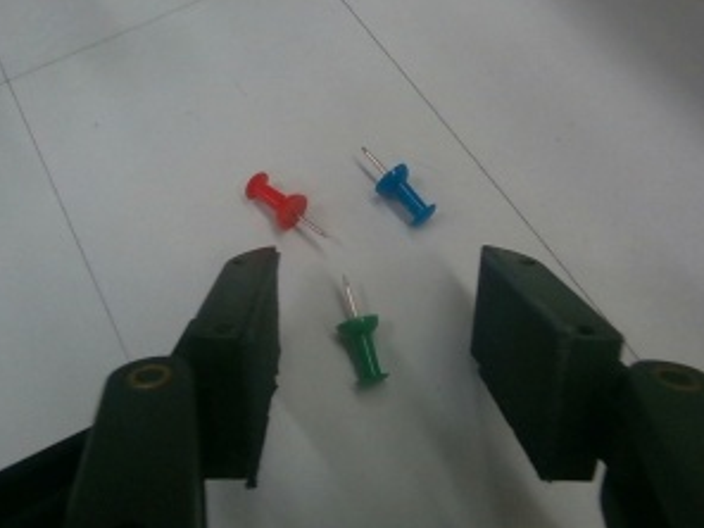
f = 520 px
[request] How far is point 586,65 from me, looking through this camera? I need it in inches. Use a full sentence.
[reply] The camera is separated from point 586,65 by 5.7 inches.
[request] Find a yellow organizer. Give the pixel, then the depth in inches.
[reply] I can't spot any yellow organizer.
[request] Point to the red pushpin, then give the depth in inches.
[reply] 277,200, 4.6 inches
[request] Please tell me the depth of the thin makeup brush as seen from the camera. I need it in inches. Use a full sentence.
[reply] I don't see any thin makeup brush in this image.
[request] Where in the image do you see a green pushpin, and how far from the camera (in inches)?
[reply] 360,343, 4.2 inches
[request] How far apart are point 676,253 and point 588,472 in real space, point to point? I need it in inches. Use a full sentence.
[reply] The estimated distance from point 588,472 to point 676,253 is 2.9 inches.
